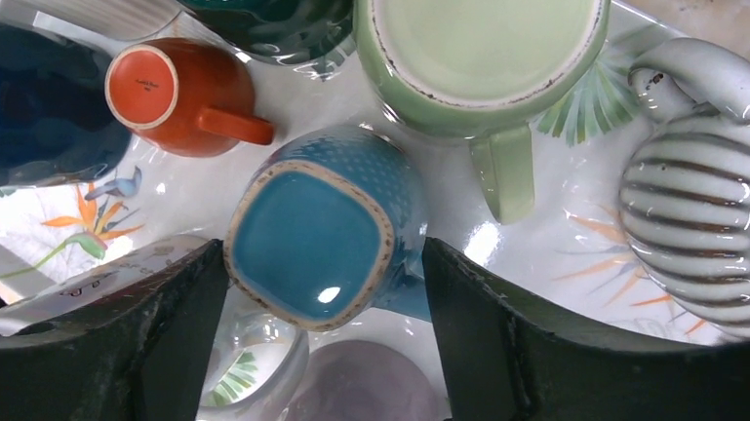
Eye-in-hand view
[request] Tell me whether the small orange mug near (179, 90) has to head closer to the camera or farther from the camera to reach the blue mug near (326, 240).
[reply] closer
[request] right or left: where does the small orange mug near (179, 90) have to go to get to the blue mug near (326, 240)?
[reply] right
[request] In image coordinates, must the small orange mug near (179, 90) move up or down to reach the blue mug near (326, 240)?
[reply] down
